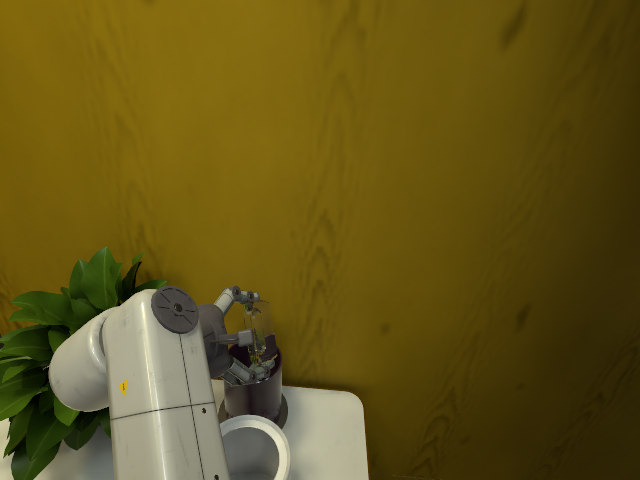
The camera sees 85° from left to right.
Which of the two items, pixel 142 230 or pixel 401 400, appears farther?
pixel 401 400

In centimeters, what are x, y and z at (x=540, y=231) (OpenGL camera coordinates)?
(34.3, 1.3, -54.4)

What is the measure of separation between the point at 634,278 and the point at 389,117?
495 millimetres

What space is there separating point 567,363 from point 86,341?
0.794 meters

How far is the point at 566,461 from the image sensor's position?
2.746ft

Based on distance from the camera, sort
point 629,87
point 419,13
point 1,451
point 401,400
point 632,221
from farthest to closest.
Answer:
point 401,400 > point 1,451 > point 632,221 > point 629,87 > point 419,13

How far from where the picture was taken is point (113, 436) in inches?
10.09

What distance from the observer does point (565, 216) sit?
20.87 inches

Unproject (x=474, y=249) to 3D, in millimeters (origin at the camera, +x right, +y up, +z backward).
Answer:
(249, -15, -565)

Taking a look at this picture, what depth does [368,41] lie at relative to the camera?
42.9 cm

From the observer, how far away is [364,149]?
49.4 cm

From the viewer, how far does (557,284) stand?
1.938ft

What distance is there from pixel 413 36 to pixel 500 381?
0.658 m

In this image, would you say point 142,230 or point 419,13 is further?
point 142,230

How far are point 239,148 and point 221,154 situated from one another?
0.029 meters

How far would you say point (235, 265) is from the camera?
60.0 cm

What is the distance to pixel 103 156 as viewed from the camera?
515 mm

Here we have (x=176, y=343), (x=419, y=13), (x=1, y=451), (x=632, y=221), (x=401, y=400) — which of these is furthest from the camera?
(x=401, y=400)

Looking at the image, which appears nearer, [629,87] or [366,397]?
[629,87]

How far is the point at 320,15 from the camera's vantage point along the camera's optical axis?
0.418 metres

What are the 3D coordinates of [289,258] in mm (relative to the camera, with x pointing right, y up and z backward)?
(-51, -31, -589)

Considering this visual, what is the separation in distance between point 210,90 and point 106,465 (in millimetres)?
608

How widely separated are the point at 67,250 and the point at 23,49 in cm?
30.7
